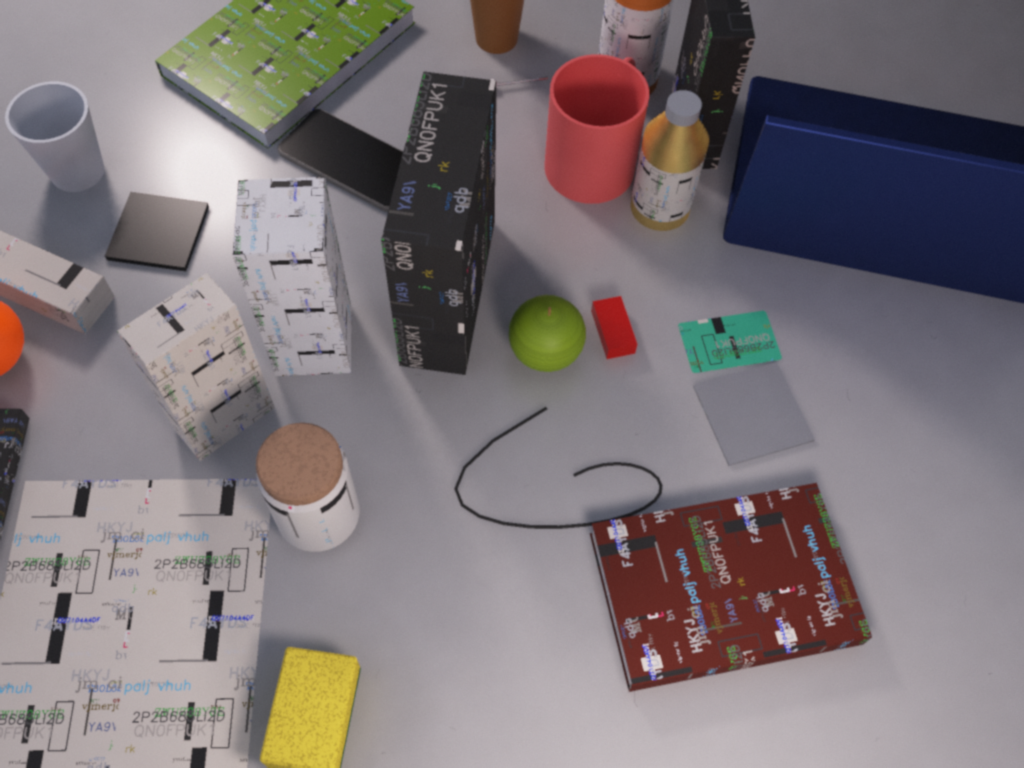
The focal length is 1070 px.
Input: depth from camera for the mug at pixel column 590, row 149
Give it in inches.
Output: About 39.1 inches.
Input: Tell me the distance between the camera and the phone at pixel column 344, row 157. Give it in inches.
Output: Roughly 42.3 inches from the viewpoint.
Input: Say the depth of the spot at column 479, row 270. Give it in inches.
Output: I'd estimate 37.8 inches.
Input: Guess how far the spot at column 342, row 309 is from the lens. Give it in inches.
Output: Approximately 36.1 inches.
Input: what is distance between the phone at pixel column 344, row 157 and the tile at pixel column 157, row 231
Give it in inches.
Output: About 7.7 inches.
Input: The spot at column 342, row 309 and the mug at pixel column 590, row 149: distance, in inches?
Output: Looks like 10.9 inches.
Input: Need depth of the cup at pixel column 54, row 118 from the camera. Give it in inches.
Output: Depth: 40.9 inches.
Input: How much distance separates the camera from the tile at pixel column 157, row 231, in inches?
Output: Around 40.4 inches.
